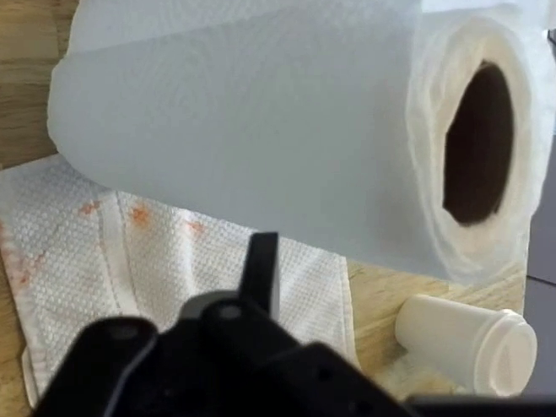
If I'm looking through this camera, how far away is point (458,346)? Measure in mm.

Depth: 566 mm.

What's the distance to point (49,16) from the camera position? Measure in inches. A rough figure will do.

15 in or so.

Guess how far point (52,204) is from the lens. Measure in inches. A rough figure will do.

I'd estimate 16 in.

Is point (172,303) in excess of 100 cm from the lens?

nope

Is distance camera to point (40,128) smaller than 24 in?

yep

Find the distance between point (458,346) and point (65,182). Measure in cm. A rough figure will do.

It comes to 37 cm.

